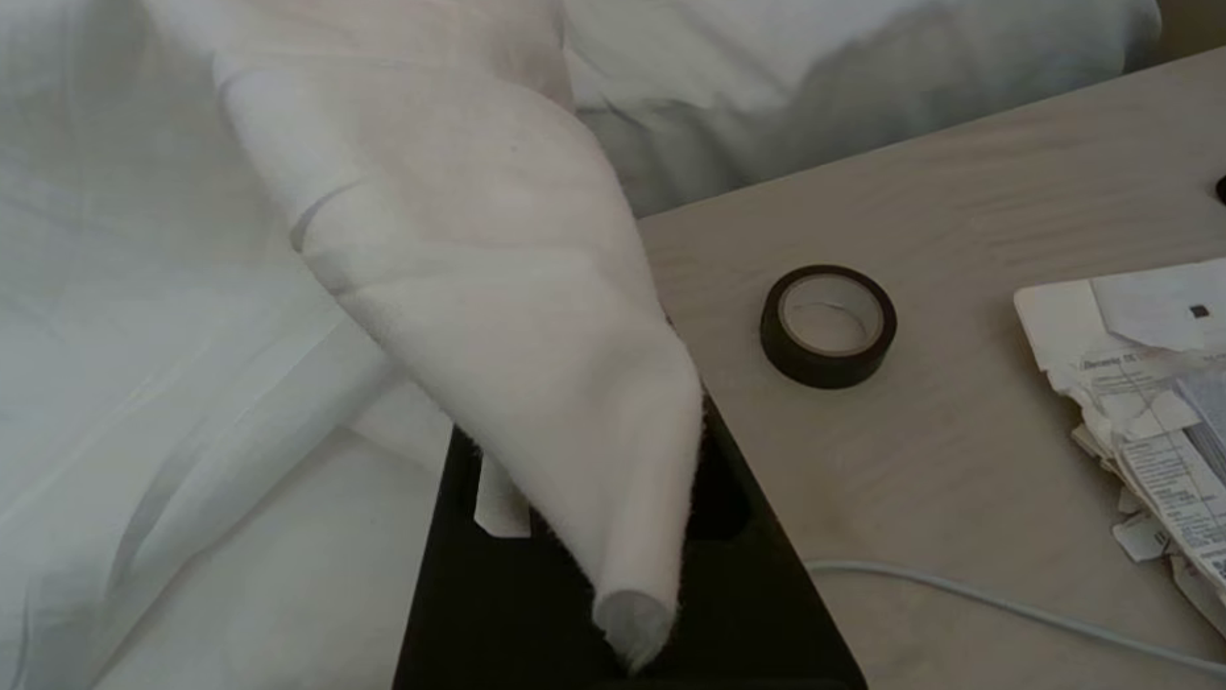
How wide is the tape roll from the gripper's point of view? It measures about 2.1 inches.
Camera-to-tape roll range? Somewhere near 15.3 inches.
